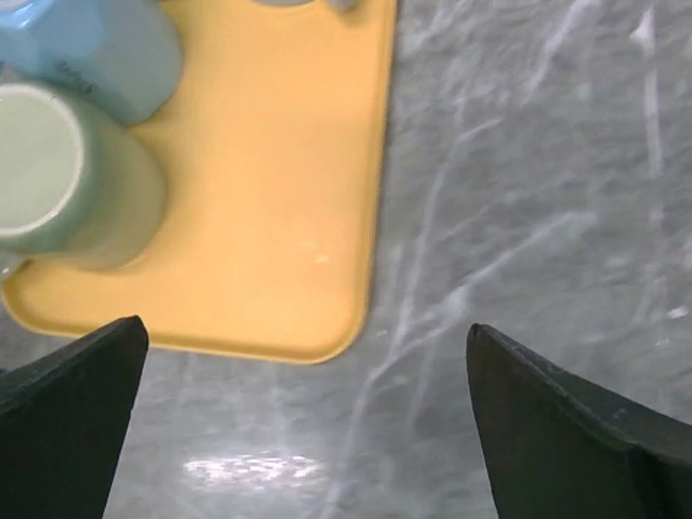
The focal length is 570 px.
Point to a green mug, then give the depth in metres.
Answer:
(31, 176), 0.254 metres

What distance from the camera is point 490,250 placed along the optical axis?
329mm

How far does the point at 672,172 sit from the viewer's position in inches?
12.85

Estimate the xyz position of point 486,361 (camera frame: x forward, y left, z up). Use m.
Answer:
(0.131, -0.032, -0.023)

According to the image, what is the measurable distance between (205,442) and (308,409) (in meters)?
0.065

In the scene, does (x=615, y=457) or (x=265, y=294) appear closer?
(x=615, y=457)

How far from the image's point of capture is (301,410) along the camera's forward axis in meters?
0.329

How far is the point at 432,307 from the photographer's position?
32.9 cm

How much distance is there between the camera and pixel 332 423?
1.073 ft

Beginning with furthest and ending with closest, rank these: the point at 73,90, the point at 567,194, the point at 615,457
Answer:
the point at 567,194, the point at 73,90, the point at 615,457

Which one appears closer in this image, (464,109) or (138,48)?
(138,48)

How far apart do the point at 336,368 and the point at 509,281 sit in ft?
0.364

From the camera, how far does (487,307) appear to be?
327 millimetres

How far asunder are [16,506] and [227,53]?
0.308m

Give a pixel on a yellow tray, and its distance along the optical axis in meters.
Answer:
[287,162], 0.338 meters

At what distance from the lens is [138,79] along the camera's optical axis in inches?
12.30

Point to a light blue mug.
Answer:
[60,9]

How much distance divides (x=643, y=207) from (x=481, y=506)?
19.2 centimetres

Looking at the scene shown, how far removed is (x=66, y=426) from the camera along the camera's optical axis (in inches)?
4.07

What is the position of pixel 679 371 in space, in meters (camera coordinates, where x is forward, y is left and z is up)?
(0.317, -0.184, -0.062)
